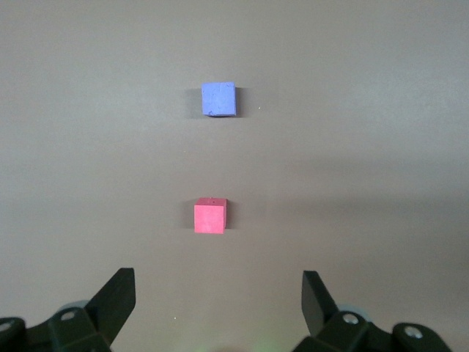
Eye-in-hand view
estimated depth of the purple-blue cube located at (218,94) ... 0.530 meters
TCP vertical move in camera frame for the purple-blue cube located at (218,94) ... up
fingertip plane to the red-pink cube located at (209,209) ... 0.407 meters
the red-pink cube located at (209,209) left-right offset ... 0.046 meters to the left
